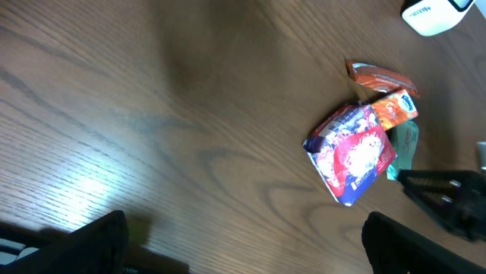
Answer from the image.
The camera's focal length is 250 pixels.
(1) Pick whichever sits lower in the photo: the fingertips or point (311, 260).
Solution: Point (311, 260) is lower in the photo.
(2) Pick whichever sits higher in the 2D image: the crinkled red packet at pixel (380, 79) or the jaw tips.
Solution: The crinkled red packet at pixel (380, 79) is higher in the 2D image.
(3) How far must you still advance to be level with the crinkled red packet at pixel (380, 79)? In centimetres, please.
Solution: That'd be 34.7 cm.
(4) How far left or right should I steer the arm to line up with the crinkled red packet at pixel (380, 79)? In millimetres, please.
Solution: Best guess: 231 mm to the right.
